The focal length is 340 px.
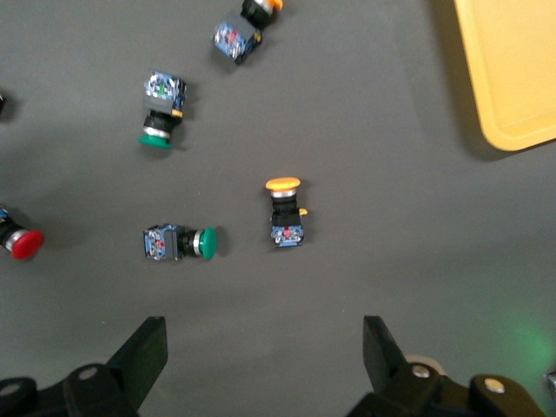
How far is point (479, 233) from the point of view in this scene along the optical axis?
1.331 ft

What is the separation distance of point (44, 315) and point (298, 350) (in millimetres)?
339

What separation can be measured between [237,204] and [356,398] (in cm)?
31.2

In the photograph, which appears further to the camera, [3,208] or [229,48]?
[3,208]

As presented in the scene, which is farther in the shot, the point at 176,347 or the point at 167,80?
the point at 176,347

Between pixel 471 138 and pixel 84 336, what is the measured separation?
0.545 m

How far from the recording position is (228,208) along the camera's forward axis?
40.6cm

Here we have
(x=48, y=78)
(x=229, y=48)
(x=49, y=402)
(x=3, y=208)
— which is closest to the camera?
(x=49, y=402)

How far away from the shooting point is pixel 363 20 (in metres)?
0.359

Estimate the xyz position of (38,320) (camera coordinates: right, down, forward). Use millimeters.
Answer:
(-321, 146, 441)

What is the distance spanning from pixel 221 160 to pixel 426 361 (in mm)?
373

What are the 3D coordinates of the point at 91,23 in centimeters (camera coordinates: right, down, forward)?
(-20.7, -20.4, 36.4)

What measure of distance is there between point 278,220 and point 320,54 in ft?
0.618

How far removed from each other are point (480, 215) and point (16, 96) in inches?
22.10

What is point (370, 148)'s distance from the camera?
388 mm

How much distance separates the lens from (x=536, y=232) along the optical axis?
40.4 centimetres

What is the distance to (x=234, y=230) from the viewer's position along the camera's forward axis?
41.1 cm

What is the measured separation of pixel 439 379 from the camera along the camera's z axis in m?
0.101

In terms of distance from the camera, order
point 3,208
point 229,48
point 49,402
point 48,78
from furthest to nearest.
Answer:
point 3,208
point 48,78
point 229,48
point 49,402

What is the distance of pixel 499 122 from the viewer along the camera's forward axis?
0.374 meters

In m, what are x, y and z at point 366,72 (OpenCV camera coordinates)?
(0.095, -0.152, 0.370)

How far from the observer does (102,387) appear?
0.098 m

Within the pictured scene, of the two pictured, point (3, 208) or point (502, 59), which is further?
point (3, 208)
